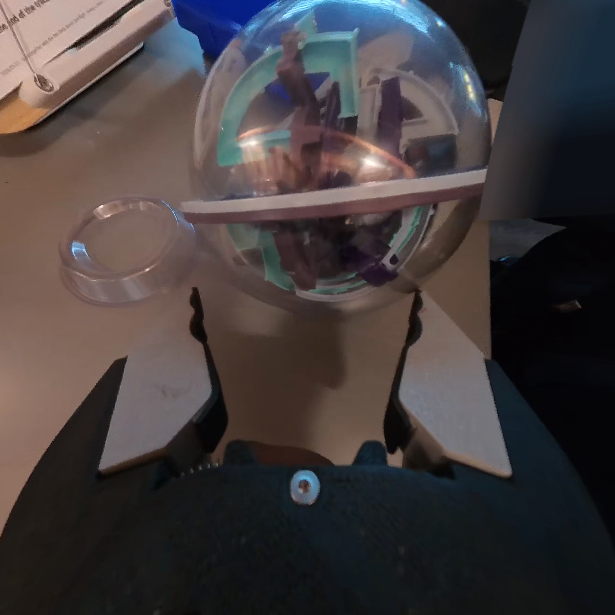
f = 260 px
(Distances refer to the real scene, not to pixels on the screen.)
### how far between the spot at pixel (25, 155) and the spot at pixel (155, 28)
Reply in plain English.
Straight-line distance, the spot at pixel (25, 155) to the spot at pixel (155, 28): 21.0 centimetres.

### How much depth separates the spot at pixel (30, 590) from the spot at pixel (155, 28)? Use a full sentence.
Subtracting the depth of the spot at pixel (30, 590) from that of the spot at pixel (155, 28) gives 26.4 centimetres.

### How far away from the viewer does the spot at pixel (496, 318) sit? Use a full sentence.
The distance from the camera to the spot at pixel (496, 318) is 29.2 centimetres.

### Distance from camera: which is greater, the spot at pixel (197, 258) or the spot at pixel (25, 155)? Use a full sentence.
As for the spot at pixel (197, 258) and the spot at pixel (25, 155), the farther away is the spot at pixel (25, 155).

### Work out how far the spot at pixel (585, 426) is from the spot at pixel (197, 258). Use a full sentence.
Taking depth into account, the spot at pixel (585, 426) and the spot at pixel (197, 258) are 34.3 centimetres apart.

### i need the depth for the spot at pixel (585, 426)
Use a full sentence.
From the viewpoint of this photo, the spot at pixel (585, 426) is 20.3 centimetres away.

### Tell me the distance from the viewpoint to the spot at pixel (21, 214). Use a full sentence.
The depth at the spot at pixel (21, 214) is 23.1 centimetres.

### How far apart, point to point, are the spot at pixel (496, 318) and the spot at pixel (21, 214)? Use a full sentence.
The distance from the spot at pixel (496, 318) to the spot at pixel (21, 214) is 48.3 centimetres.

